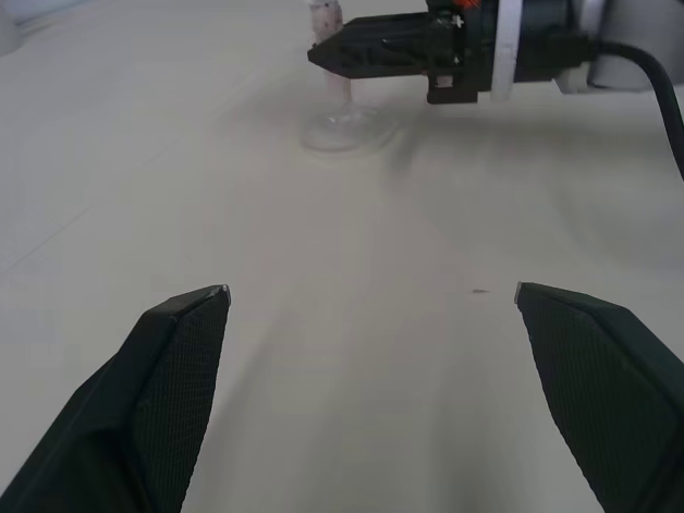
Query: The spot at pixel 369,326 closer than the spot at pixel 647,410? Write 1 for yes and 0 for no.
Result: 0
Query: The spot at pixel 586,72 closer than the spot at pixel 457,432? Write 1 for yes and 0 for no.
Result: 0
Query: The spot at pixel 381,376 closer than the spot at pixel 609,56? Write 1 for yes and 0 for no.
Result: 1
